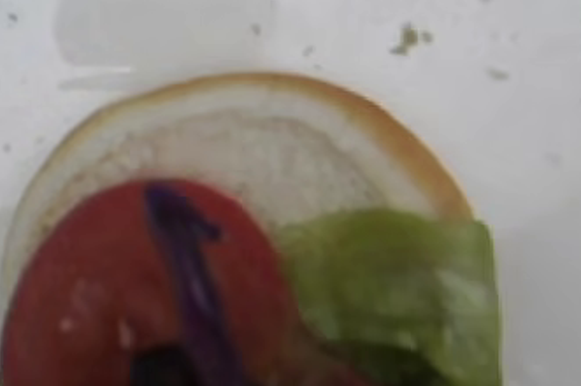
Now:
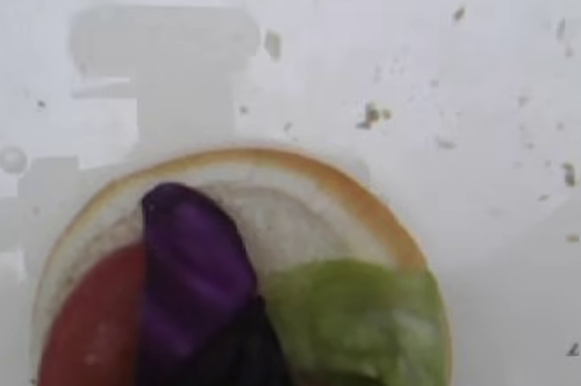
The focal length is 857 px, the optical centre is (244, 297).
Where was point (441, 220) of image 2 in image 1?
[489, 167]
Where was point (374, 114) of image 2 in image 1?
[412, 37]
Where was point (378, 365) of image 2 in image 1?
[418, 336]
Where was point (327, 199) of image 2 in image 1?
[357, 133]
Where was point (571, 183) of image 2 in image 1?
out of view
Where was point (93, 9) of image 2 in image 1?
out of view
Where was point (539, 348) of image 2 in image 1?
out of view
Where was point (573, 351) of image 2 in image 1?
out of view
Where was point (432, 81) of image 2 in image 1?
out of view
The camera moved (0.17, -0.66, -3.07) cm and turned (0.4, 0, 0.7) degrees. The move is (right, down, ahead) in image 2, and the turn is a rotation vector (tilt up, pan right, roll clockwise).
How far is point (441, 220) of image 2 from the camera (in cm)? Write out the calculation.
Match in image 1: (489, 167)
Lens distortion: small
With the camera's turn undone = (489, 167) rotated by (-0.4, 0, -0.7) degrees = (487, 170)
Parallax in y = 170 − 220 = -50 px
Pixels from centre = 170 − 297 = -127 px
Depth = (focal length × move down − pixels from centre × move ahead) / parallax = (857 × (-0.66) − (-127) × (-3.07)) / (-50) = (-565.62 − 389.89) / (-50) = -955.51 / (-50) = 19.1 cm
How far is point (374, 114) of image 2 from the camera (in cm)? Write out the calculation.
Match in image 1: (412, 37)
Lens distortion: small
With the camera's turn undone = (412, 37) rotated by (-0.4, 0, -0.7) degrees = (409, 41)
Parallax in y = 41 − 114 = -73 px
Pixels from centre = 41 − 297 = -256 px
Depth = (focal length × move down − pixels from centre × move ahead) / parallax = (857 × (-0.66) − (-256) × (-3.07)) / (-73) = (-565.62 − 785.92) / (-73) = -1351.54 / (-73) = 18.5 cm
